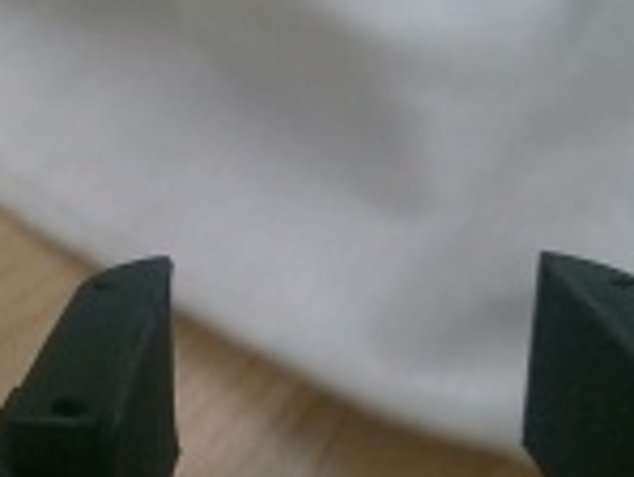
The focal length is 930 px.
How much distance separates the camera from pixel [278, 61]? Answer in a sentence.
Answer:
Pixel [278, 61] lies at roughly 173 millimeters from the camera.
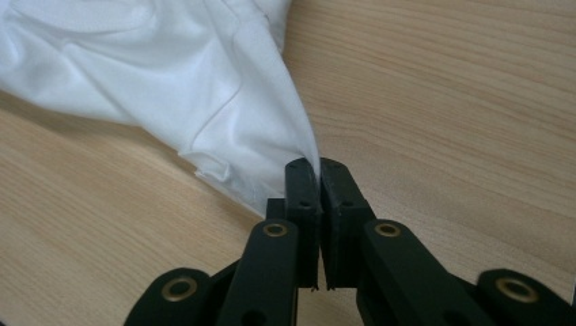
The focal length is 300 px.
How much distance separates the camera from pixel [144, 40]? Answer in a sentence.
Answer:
Pixel [144, 40] lies at roughly 152 millimeters from the camera.
